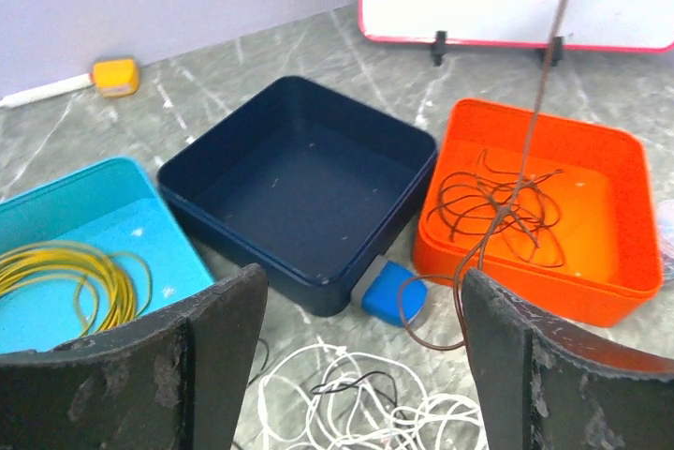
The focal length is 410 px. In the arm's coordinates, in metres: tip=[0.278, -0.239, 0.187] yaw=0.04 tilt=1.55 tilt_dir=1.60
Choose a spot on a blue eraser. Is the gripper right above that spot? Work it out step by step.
Blue eraser: at (375, 290)
Spot straight below the gripper: (356, 403)
Gap right in the image: about 0.011 m
Gap up in the image: about 0.079 m
Image right, in the arm's axes = (cos(yaw), sin(yaw)) = (cos(0.04), sin(0.04)) = (0.999, 0.040)
Image up, in the arm's axes = (-sin(yaw), cos(yaw)) = (-0.040, 0.999)
Move = gap right * image right + gap up * image up = 0.011 * (0.999, 0.040) + 0.079 * (-0.040, 0.999) = (0.008, 0.079) m
Target = tip + move = (0.278, -0.239) + (0.008, 0.079) = (0.286, -0.160) m
Length of the move = sqrt(0.008^2 + 0.079^2) = 0.079 m
Lined up (within 0.02 m)? 0.079 >= 0.02, so no
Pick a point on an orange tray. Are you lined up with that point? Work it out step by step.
Orange tray: at (593, 290)
Spot straight below the gripper: (356, 403)
Gap right in the image: about 0.169 m
Gap up in the image: about 0.066 m
Image right, in the arm's axes = (cos(yaw), sin(yaw)) = (cos(0.04), sin(0.04)) = (0.999, 0.040)
Image up, in the arm's axes = (-sin(yaw), cos(yaw)) = (-0.040, 0.999)
Move = gap right * image right + gap up * image up = 0.169 * (0.999, 0.040) + 0.066 * (-0.040, 0.999) = (0.166, 0.073) m
Target = tip + move = (0.278, -0.239) + (0.166, 0.073) = (0.444, -0.166) m
Length of the move = sqrt(0.166^2 + 0.073^2) = 0.181 m
Lined up (within 0.02 m)? 0.181 >= 0.02, so no
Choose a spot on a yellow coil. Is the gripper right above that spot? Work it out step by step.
Yellow coil: at (53, 260)
Spot straight below the gripper: (356, 403)
Gap right in the image: about -0.252 m
Gap up in the image: about 0.100 m
Image right, in the arm's axes = (cos(yaw), sin(yaw)) = (cos(0.04), sin(0.04)) = (0.999, 0.040)
Image up, in the arm's axes = (-sin(yaw), cos(yaw)) = (-0.040, 0.999)
Move = gap right * image right + gap up * image up = -0.252 * (0.999, 0.040) + 0.100 * (-0.040, 0.999) = (-0.256, 0.090) m
Target = tip + move = (0.278, -0.239) + (-0.256, 0.090) = (0.022, -0.149) m
Length of the move = sqrt((-0.256)^2 + 0.090^2) = 0.271 m
Lined up (within 0.02 m)? 0.271 >= 0.02, so no
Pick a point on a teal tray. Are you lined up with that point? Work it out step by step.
Teal tray: at (100, 208)
Spot straight below the gripper: (356, 403)
Gap right in the image: about -0.237 m
Gap up in the image: about 0.156 m
Image right, in the arm's axes = (cos(yaw), sin(yaw)) = (cos(0.04), sin(0.04)) = (0.999, 0.040)
Image up, in the arm's axes = (-sin(yaw), cos(yaw)) = (-0.040, 0.999)
Move = gap right * image right + gap up * image up = -0.237 * (0.999, 0.040) + 0.156 * (-0.040, 0.999) = (-0.243, 0.146) m
Target = tip + move = (0.278, -0.239) + (-0.243, 0.146) = (0.035, -0.093) m
Length of the move = sqrt((-0.243)^2 + 0.146^2) = 0.283 m
Lined up (within 0.02 m)? 0.283 >= 0.02, so no
